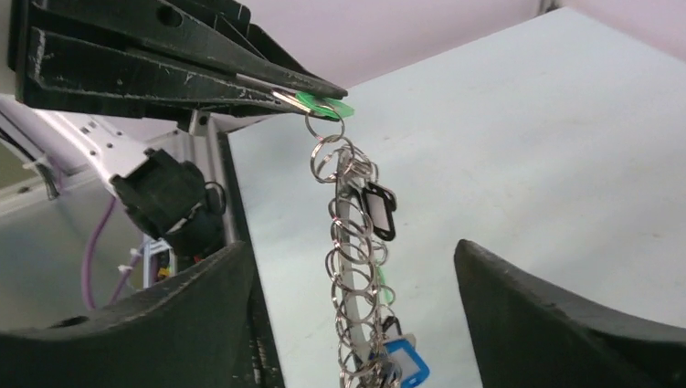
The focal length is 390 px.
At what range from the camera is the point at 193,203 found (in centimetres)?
45.7

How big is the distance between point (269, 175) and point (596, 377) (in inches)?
22.99

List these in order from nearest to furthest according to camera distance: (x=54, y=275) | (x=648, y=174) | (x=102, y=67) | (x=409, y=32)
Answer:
1. (x=102, y=67)
2. (x=648, y=174)
3. (x=54, y=275)
4. (x=409, y=32)

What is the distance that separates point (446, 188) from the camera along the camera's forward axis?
0.523 metres

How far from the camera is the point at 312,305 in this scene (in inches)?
17.77

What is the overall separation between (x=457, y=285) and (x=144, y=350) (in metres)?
0.395

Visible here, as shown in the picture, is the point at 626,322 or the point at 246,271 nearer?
the point at 626,322

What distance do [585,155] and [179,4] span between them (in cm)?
51.1

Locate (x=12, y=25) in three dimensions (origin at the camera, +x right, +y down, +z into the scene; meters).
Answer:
(-0.126, -0.064, 0.155)

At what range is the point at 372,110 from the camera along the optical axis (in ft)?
2.220

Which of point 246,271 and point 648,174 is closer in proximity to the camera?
point 246,271

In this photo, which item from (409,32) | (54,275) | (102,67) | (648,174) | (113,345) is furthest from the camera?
(409,32)

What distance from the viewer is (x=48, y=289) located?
0.560 metres

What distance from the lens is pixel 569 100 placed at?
58.3 cm

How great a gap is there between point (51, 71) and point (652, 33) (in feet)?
2.633

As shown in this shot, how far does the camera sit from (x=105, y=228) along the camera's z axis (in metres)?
0.621

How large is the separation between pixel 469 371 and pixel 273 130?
1.641 feet

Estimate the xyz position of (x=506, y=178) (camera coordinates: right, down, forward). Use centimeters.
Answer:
(21.5, -2.0, 51.1)

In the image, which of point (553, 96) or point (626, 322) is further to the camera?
point (553, 96)

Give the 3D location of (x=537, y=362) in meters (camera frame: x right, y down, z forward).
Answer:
(0.043, 0.037, 0.083)

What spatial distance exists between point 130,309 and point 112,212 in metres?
0.649

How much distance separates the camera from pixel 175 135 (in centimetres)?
75.5

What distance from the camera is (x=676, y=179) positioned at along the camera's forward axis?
1.482ft
